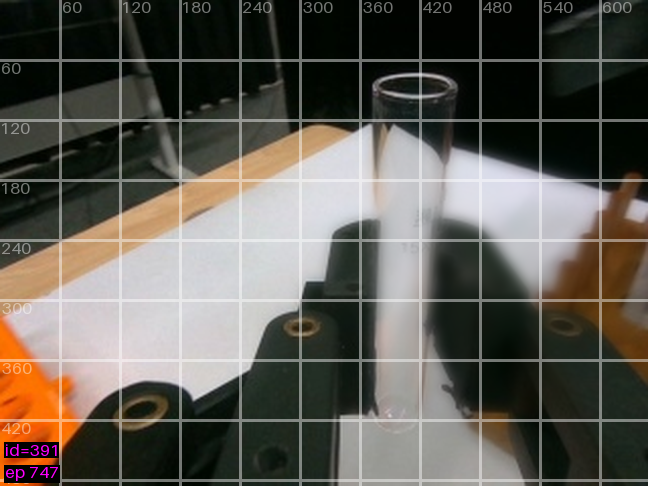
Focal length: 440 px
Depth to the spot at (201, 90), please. 230.0 cm.
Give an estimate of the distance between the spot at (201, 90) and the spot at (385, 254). 243.5 cm.
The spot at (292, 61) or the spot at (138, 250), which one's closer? The spot at (138, 250).
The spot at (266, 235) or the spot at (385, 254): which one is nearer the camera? The spot at (385, 254).
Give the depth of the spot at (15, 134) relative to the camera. 146.5 cm.
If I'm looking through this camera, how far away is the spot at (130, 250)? 38.6 cm.
